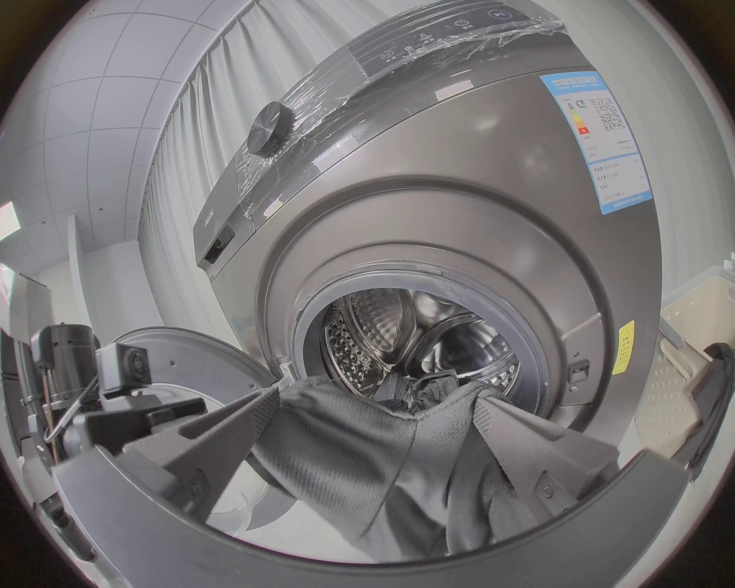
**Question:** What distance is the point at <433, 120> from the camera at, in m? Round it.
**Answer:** 0.11

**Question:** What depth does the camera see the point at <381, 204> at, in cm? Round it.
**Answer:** 16

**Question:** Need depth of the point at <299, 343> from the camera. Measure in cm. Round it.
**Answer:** 26

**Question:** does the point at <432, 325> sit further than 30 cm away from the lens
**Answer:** yes

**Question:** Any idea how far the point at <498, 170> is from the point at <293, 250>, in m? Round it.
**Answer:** 0.21

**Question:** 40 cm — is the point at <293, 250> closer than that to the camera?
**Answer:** yes

